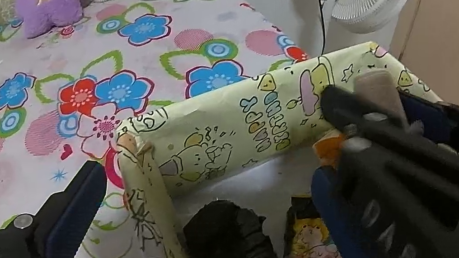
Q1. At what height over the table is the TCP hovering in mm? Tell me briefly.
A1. I'd estimate 92 mm.

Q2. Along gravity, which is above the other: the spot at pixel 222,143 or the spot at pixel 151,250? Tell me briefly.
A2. It's the spot at pixel 151,250.

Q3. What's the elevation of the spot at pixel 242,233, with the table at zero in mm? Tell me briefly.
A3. Its height is 54 mm.

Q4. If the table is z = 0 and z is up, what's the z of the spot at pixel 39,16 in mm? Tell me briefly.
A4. Its height is 37 mm.

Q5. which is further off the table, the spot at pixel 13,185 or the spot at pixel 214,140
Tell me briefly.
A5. The spot at pixel 214,140 is higher.

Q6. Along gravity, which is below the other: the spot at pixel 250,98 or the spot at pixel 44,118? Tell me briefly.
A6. It's the spot at pixel 44,118.

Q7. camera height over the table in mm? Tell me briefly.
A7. It's 206 mm up.

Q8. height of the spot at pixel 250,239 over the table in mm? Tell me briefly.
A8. It's 54 mm up.

